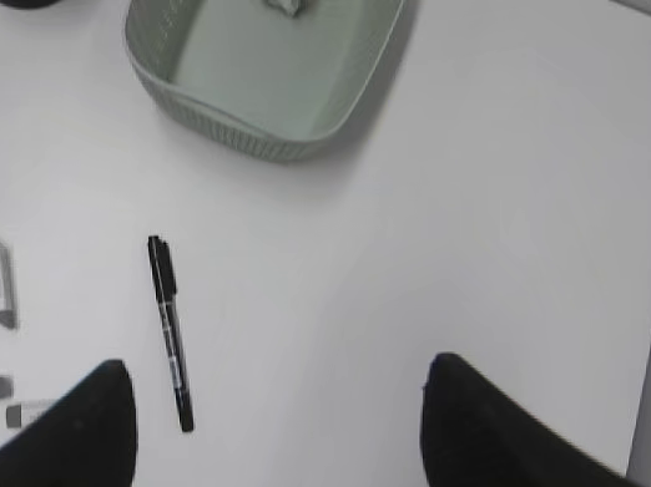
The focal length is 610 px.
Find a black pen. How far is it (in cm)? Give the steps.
Pixel: (165, 280)
Opposite edges: (156, 237), (192, 430)
Apparent size = √((192 − 156)² + (430 − 237)²) = 196 px
True size ≈ 13.4 cm
Distance from the camera = focal length × true size / apparent size = 610 × 13.4 / 196 = 41.7 cm
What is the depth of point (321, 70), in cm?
46.0
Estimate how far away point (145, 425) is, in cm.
41.5
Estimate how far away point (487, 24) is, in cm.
48.4
